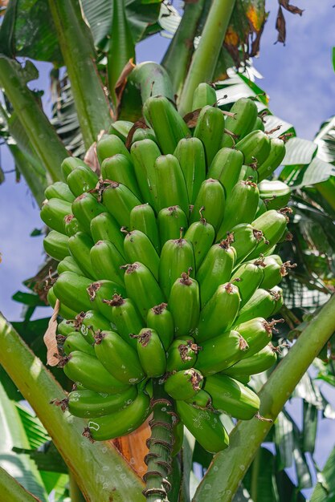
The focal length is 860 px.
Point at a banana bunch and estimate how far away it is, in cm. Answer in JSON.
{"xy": [169, 267], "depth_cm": 144.0}
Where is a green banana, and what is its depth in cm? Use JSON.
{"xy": [99, 402], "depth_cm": 142.9}
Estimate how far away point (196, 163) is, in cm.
159.6
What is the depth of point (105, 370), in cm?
141.6
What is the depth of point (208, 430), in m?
1.410
